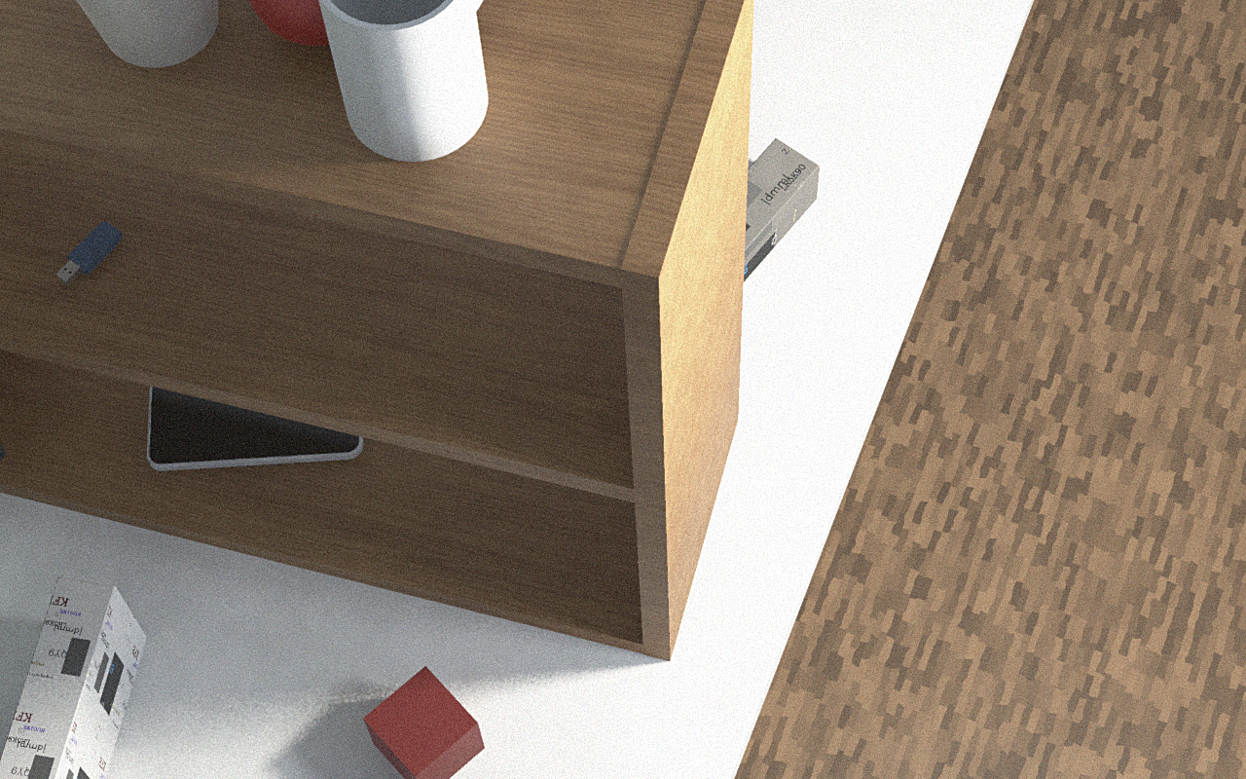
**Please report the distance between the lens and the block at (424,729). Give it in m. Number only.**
1.38

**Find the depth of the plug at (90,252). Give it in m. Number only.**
1.28

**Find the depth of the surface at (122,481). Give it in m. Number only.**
1.49

